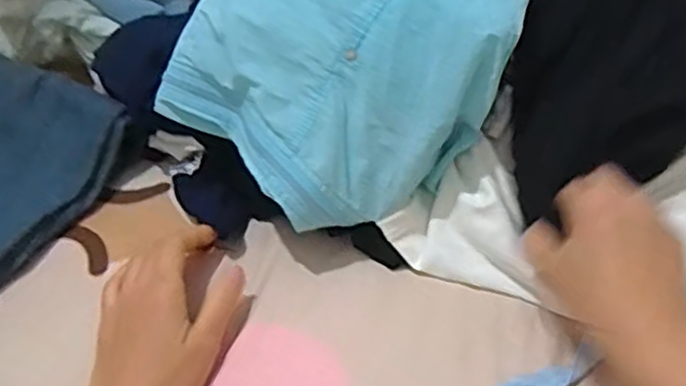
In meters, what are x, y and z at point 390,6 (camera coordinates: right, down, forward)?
(0.032, -0.125, 0.474)

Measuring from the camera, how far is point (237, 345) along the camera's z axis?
494 mm

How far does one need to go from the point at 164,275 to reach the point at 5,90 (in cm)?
27.9

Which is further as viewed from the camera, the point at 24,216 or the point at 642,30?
the point at 24,216

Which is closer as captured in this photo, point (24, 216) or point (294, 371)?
point (294, 371)

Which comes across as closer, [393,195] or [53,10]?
[393,195]

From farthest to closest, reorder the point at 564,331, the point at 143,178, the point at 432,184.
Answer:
the point at 143,178 > the point at 432,184 > the point at 564,331

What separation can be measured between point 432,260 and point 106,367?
22.6 cm

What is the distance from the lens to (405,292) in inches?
20.06

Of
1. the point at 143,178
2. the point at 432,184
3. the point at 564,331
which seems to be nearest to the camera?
the point at 564,331

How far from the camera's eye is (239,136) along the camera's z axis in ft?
1.727

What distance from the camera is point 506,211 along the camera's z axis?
491 millimetres

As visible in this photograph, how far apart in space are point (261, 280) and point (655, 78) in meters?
0.299

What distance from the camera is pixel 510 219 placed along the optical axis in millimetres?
489

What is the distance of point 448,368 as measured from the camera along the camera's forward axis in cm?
46.5

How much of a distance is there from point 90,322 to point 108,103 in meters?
0.190

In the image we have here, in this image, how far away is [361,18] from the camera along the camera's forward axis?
0.485 metres

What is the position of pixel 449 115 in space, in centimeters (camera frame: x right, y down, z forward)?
(7.0, -5.1, 47.1)

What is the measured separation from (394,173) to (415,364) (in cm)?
12.6

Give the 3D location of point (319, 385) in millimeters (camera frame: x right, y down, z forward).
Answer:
(-14, 122, 472)

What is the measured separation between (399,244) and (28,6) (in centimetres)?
42.9

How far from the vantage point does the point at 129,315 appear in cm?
48.6

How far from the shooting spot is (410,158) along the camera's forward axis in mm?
487
